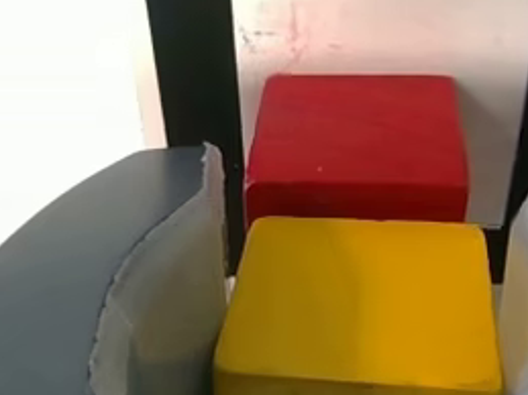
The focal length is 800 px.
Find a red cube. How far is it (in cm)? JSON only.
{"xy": [359, 147], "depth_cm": 14.9}
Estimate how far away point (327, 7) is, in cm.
16.1
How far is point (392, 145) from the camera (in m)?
0.149
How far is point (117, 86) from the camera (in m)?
0.179
